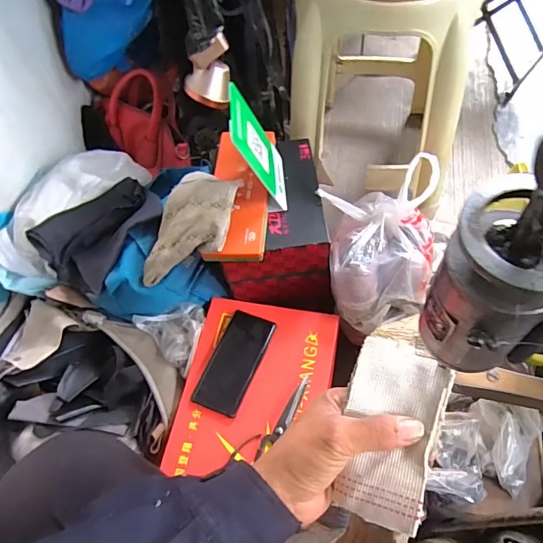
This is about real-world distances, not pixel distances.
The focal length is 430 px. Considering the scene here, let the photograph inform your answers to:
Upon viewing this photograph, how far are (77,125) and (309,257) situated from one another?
541 millimetres

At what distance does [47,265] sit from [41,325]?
0.10 m

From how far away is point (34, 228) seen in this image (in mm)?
669

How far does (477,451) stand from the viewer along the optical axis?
578 mm

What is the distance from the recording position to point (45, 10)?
78.4 cm

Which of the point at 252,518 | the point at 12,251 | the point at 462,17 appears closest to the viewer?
the point at 252,518

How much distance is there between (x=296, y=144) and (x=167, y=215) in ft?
0.81

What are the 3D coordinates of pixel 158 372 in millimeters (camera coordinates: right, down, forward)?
(-169, 155, 661)

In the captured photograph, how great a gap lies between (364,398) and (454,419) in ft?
1.19

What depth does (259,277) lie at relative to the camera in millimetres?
696

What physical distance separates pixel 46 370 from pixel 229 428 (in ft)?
0.96

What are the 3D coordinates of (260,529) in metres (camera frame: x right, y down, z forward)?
(-0.007, 0.177, 0.282)

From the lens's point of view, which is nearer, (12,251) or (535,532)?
(535,532)

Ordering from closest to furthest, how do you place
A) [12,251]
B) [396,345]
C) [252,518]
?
[252,518] → [396,345] → [12,251]

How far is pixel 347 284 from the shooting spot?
65.3 centimetres

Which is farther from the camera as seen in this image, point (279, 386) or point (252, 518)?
point (279, 386)

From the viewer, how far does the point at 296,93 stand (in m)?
0.75

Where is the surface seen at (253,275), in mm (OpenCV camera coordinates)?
(-26, 8, 690)

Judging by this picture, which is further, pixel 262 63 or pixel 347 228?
pixel 262 63

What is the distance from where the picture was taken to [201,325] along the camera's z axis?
2.261 feet

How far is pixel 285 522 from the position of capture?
0.29m

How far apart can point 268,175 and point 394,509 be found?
0.47 metres

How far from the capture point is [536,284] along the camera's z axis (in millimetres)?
162
